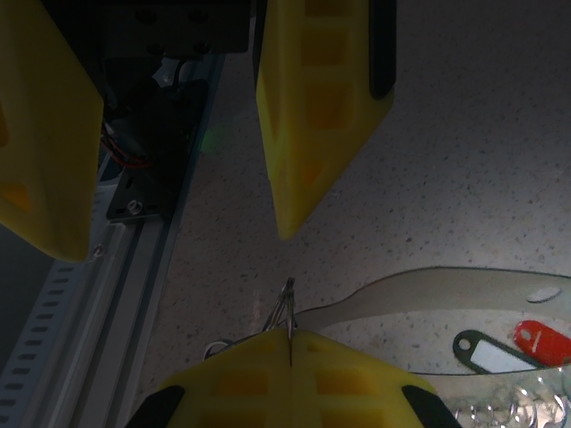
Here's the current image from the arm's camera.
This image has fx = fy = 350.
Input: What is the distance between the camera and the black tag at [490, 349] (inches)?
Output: 7.8 in
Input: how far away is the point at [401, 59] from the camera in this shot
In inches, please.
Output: 14.3 in
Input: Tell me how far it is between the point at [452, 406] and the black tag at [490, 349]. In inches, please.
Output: 1.5 in
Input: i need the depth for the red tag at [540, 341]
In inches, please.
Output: 7.5 in
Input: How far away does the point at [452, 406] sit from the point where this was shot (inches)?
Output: 7.5 in
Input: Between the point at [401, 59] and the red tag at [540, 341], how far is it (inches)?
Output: 11.3 in
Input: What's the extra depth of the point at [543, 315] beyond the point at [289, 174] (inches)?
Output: 4.9 in
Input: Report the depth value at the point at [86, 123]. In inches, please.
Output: 3.8 in
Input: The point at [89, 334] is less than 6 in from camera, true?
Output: No
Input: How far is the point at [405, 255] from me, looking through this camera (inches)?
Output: 9.6 in
